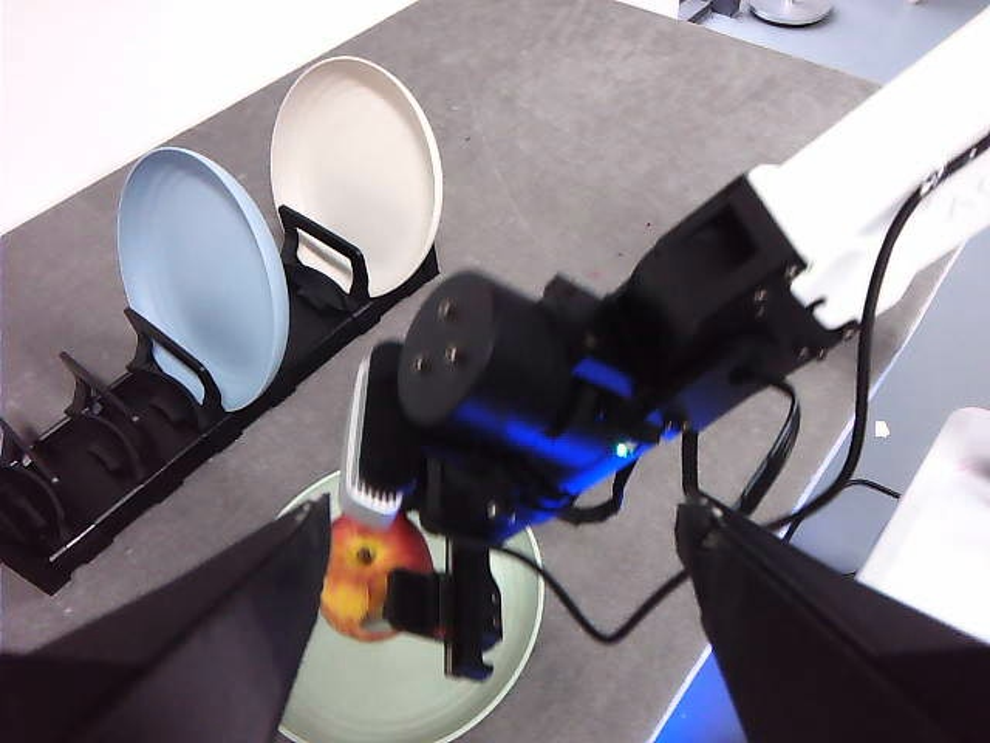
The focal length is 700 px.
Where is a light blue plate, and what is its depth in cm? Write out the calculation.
Pixel: (201, 276)
Opposite edges: (170, 147), (236, 411)
Span in pixels = sqrt((236 - 170)^2 + (411 - 147)^2) = 272 px
Actual span ≈ 19.9 cm
Distance = focal length * actual span / span in pixels = 700 * 19.9 / 272 = 51.2 cm
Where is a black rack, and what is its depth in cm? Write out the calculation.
Pixel: (92, 465)
Opposite edges: (145, 317), (241, 433)
Span in pixels = sqrt((241 - 145)^2 + (433 - 317)^2) = 151 px
Actual span ≈ 11.6 cm
Distance = focal length * actual span / span in pixels = 700 * 11.6 / 151 = 53.8 cm
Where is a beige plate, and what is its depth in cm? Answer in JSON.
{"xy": [359, 152], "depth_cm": 62.4}
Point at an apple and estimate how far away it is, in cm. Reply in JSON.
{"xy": [359, 576], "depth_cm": 30.6}
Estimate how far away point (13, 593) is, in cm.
50.0
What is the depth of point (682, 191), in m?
0.730
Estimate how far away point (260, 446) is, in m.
0.565
